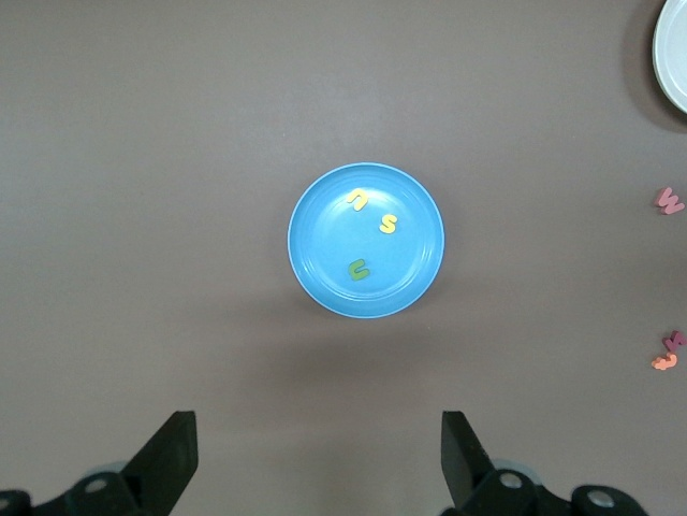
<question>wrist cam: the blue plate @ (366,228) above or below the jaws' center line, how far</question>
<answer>7.3 cm up</answer>
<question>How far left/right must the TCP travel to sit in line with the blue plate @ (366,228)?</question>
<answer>3.5 cm to the right</answer>
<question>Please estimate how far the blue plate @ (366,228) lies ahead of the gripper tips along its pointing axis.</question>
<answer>38.5 cm</answer>
